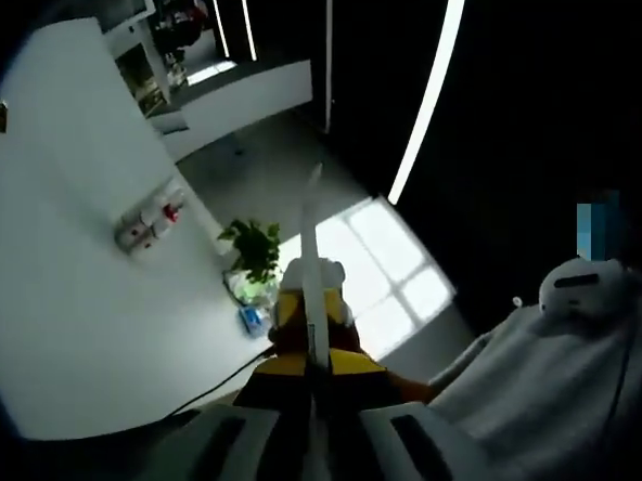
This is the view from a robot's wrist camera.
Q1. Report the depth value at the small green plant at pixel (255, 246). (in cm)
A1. 118.0 centimeters

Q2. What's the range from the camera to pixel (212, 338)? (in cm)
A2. 54.8 centimeters

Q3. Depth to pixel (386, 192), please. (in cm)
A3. 309.8 centimeters

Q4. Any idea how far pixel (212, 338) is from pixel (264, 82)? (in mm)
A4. 2895 millimeters

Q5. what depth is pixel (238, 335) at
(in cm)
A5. 77.9 centimeters

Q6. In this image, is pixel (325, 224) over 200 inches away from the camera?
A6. no

